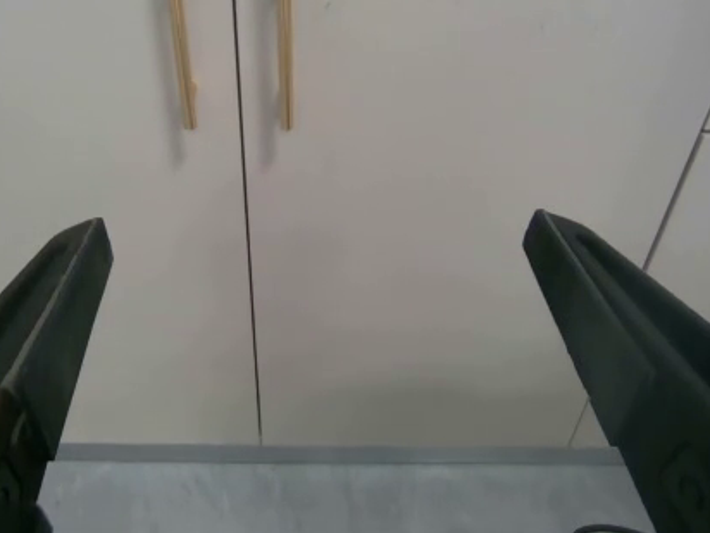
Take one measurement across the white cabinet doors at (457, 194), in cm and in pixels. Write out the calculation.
Physical span ≈ 39.8 cm
Edge pixels: (249, 194), (671, 194)
Span in pixels = 671 − 249 = 422 px
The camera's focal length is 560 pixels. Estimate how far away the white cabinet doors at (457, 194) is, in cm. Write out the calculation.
Distance from the camera = focal length × physical span ÷ span in pixels = 560 × 39.8 ÷ 422 = 52.8 cm
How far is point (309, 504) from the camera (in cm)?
75.6
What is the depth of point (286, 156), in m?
0.502
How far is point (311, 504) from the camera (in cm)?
75.5
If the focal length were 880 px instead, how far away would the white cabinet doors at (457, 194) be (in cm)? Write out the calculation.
Distance from the camera = focal length × physical span ÷ span in pixels = 880 × 39.8 ÷ 422 = 83.0 cm
